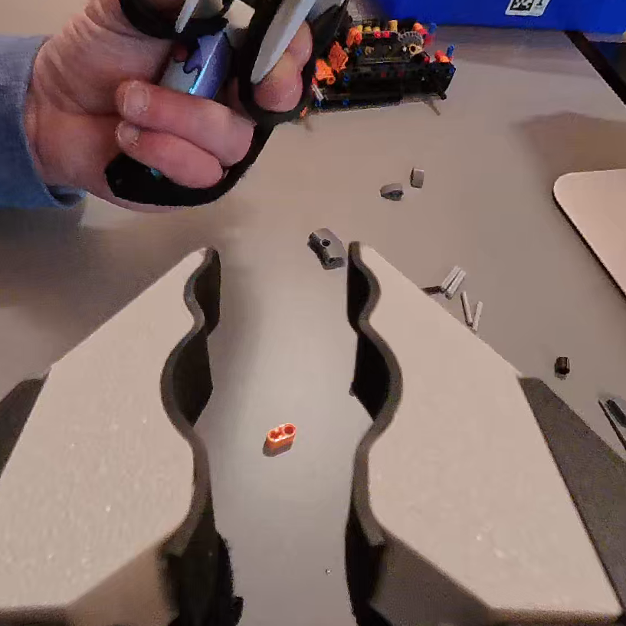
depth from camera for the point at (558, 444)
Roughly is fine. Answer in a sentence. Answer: It's 8 cm away.
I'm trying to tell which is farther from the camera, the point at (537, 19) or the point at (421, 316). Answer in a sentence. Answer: The more distant is the point at (537, 19).
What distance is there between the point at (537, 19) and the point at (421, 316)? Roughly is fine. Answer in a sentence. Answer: I'd say 62 cm.
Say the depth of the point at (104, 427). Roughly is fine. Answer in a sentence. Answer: It's about 8 cm away.
